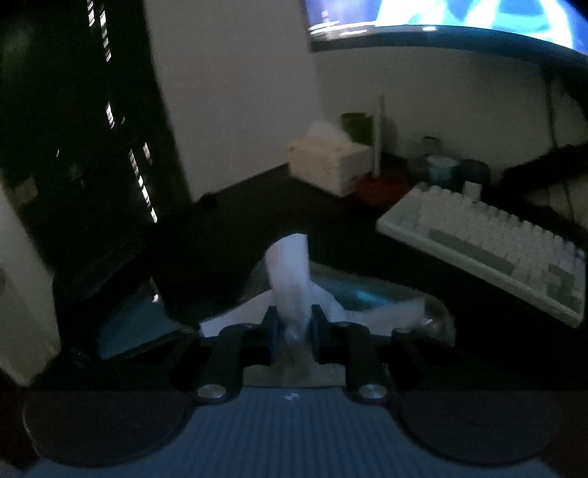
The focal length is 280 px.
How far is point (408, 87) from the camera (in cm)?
51.8
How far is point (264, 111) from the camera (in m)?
0.857
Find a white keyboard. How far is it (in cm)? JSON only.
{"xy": [474, 249], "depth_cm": 28.7}
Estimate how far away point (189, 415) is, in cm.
4.6
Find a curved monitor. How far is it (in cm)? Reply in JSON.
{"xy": [356, 20], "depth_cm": 27.3}
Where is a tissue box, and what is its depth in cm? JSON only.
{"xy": [331, 166], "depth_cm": 45.6}
